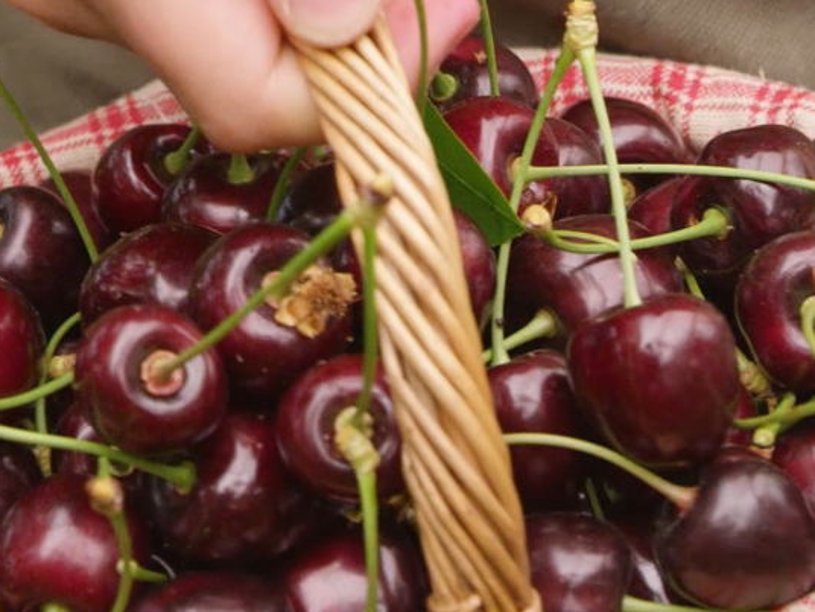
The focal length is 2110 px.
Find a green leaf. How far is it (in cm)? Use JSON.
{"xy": [470, 183], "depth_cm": 37.4}
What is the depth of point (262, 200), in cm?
39.4
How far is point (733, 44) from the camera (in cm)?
49.7
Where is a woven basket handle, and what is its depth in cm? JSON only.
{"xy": [450, 442], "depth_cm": 30.3}
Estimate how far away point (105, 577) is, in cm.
34.3
